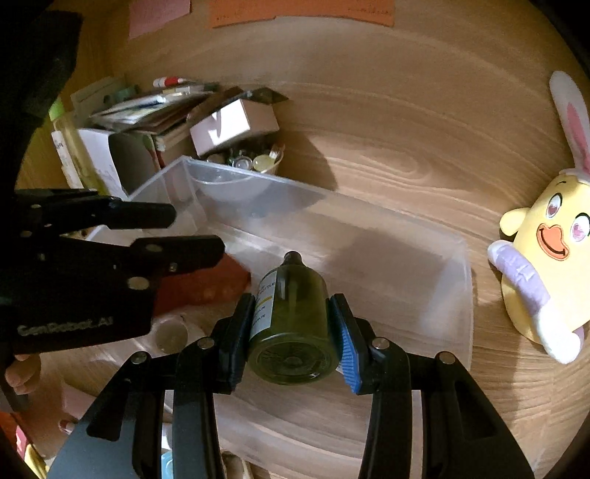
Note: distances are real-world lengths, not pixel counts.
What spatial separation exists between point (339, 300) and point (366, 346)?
3.3 cm

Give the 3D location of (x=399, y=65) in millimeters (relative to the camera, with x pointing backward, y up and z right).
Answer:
(-148, 170, 104)

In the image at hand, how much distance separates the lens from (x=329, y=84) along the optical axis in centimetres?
19.2

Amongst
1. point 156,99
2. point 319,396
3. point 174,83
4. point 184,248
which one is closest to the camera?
point 184,248

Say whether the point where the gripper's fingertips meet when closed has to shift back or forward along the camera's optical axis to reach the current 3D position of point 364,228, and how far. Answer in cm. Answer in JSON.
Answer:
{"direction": "forward", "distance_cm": 3.3}

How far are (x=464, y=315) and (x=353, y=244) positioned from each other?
10.3 centimetres

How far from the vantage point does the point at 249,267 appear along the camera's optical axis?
20.5cm

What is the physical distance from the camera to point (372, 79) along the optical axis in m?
0.17

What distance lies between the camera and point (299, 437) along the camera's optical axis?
0.366ft

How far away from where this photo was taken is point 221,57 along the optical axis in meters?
0.20

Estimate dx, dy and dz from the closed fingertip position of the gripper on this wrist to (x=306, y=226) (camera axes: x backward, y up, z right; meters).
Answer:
(-0.059, 0.051, 0.012)

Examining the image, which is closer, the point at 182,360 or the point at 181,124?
the point at 182,360

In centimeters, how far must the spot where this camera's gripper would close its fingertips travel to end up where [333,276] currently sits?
7.8

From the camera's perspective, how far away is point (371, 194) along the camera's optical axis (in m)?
0.27

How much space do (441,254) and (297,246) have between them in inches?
4.99

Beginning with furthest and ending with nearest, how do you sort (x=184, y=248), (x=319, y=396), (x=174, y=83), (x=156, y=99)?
(x=174, y=83) → (x=156, y=99) → (x=319, y=396) → (x=184, y=248)

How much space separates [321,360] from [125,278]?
81 millimetres

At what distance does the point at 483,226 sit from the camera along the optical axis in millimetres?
216

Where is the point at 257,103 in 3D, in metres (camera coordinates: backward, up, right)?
(-0.205, 0.149, -0.034)

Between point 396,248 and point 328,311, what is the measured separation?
0.09 m

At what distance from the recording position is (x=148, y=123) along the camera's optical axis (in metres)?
0.17

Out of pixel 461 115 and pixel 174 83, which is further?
pixel 174 83

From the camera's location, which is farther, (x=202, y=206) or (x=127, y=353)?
(x=202, y=206)

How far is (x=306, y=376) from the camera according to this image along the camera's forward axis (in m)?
0.09

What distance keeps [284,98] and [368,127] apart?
9.9cm

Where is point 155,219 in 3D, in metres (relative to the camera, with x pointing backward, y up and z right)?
(-0.140, 0.018, -0.095)

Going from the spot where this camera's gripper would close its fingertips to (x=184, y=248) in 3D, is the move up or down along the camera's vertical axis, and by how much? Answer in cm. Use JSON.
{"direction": "up", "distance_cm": 3.5}
